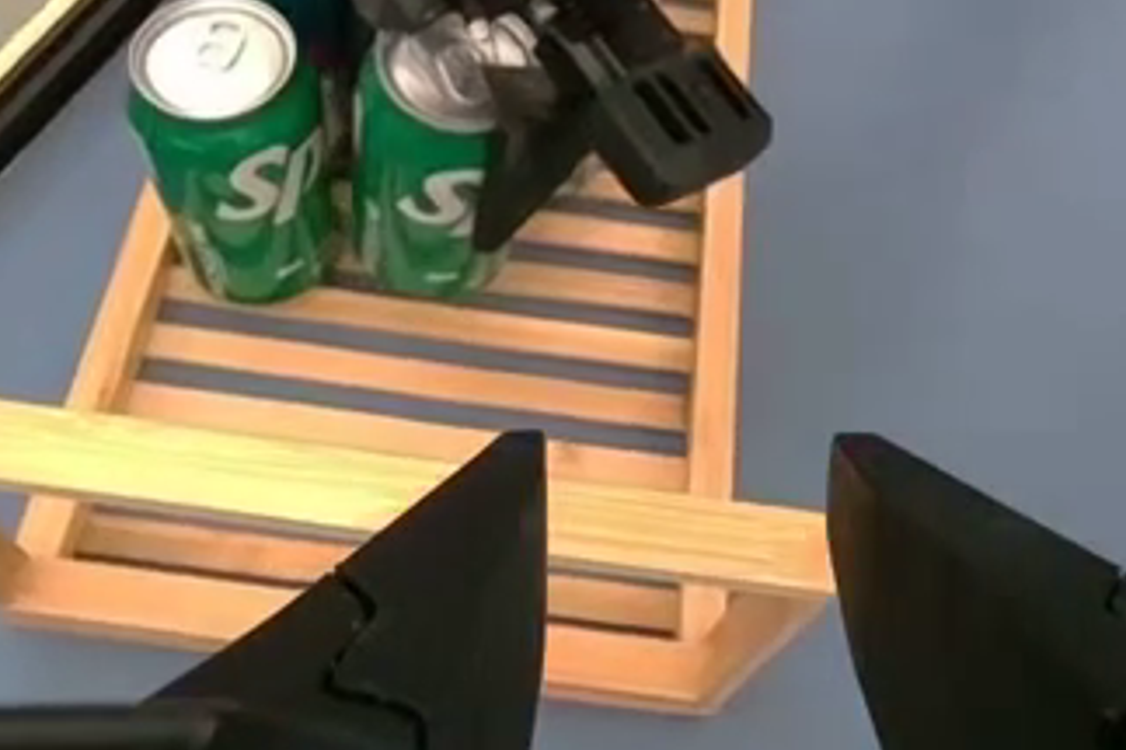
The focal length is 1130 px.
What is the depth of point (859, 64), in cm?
57.3
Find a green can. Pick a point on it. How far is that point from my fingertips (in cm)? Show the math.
Where the fingertips would meet: pixel (690, 482), depth ~ 11.0 cm
Green can: pixel (221, 99), depth ~ 37.0 cm
Ahead = object depth - fingertip depth = 37.0 - 11.0 = 26.0 cm
Right of the fingertips ~ -13.0 cm
Down from the fingertips ~ -8.0 cm
Distance = sqrt(ahead**2 + right**2 + down**2) = sqrt(26.0**2 + (-13.0)**2 + (-8.0)**2) = 30.1 cm
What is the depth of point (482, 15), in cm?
28.6
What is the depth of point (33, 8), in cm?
161.3
